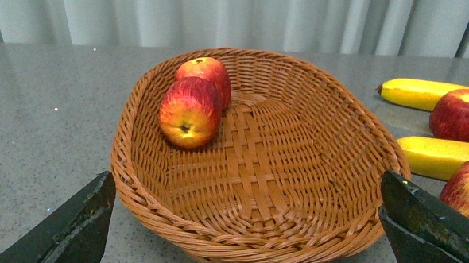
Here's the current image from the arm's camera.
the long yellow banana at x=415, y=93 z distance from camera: 44.3 cm
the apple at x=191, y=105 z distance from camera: 30.8 cm
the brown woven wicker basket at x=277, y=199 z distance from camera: 27.5 cm
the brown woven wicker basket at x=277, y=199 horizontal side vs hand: right
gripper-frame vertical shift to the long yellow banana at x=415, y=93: down 13.2 cm
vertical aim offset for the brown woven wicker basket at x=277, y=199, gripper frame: down 13.6 cm
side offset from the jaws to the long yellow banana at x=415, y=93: right 27.4 cm
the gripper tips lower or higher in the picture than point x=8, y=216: higher
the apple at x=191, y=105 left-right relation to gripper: left
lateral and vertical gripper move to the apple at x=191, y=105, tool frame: left 3.1 cm / down 8.1 cm
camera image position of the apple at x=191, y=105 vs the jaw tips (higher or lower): higher
